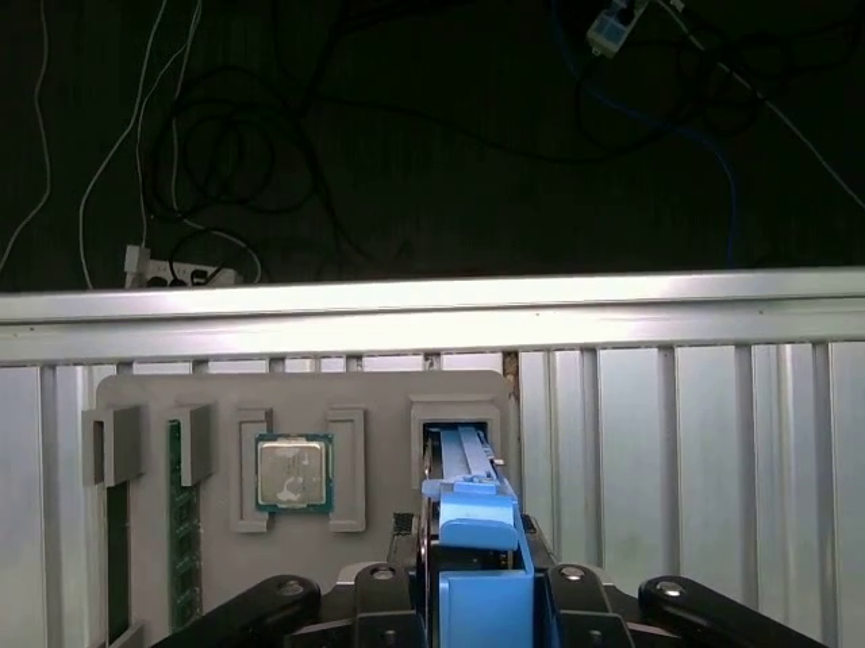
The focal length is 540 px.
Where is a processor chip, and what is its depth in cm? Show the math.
Location: (293, 473)
Endpoints: (256, 473), (333, 473)
Size in pixels = 333 - 256 = 77 px
Physical size ≈ 3.8 cm
Distance from the camera = focal length · physical size / size in pixels = 540 · 3.8 / 77 = 26.6 cm
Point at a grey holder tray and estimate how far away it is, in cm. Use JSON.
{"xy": [366, 392], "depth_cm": 27.0}
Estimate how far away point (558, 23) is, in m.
1.12
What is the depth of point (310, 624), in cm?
9.8
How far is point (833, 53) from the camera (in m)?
1.11
